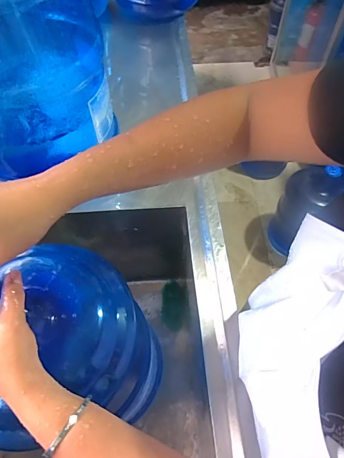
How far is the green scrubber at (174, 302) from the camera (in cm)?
86.0
